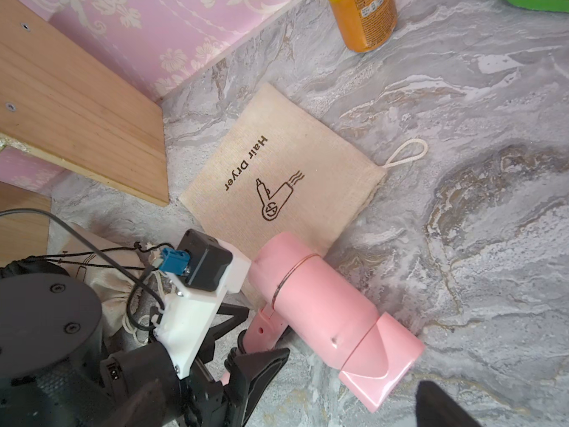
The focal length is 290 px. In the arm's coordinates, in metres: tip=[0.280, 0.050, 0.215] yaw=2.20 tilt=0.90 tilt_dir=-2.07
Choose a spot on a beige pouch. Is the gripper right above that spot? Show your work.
Beige pouch: at (282, 178)
Where the gripper would land: (377, 365)
Error right in the image ≈ -0.110 m
Error up in the image ≈ 0.202 m
Image right, in the arm's axes = (cos(yaw), sin(yaw)) = (cos(2.20), sin(2.20)) = (-0.589, 0.808)
Image up, in the arm's axes = (-sin(yaw), cos(yaw)) = (-0.808, -0.589)
Move = error right × image right + error up × image up = -0.110 × (-0.589, 0.808) + 0.202 × (-0.808, -0.589) = (-0.098, -0.208) m
New position = tip + move = (0.280, 0.050) + (-0.098, -0.208) = (0.182, -0.158) m
Length of the move = √((-0.098)² + (-0.208)²) = 0.230 m
Lined up (within 0.02 m)? 0.230 ≥ 0.02, so no
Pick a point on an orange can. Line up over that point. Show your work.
Orange can: at (364, 9)
Where the gripper would land: (377, 365)
Error right in the image ≈ 0.021 m (measured in the arm's xy plane; from this camera angle, the point appears left of the landing spot)
Error up in the image ≈ 0.323 m
Image right, in the arm's axes = (cos(yaw), sin(yaw)) = (cos(2.20), sin(2.20)) = (-0.589, 0.808)
Image up, in the arm's axes = (-sin(yaw), cos(yaw)) = (-0.808, -0.589)
Move = error right × image right + error up × image up = 0.021 × (-0.589, 0.808) + 0.323 × (-0.808, -0.589) = (-0.273, -0.173) m
New position = tip + move = (0.280, 0.050) + (-0.273, -0.173) = (0.007, -0.123) m
Length of the move = √((-0.273)² + (-0.173)²) = 0.323 m
Lined up already (within 0.02 m)? 0.323 ≥ 0.02, so no
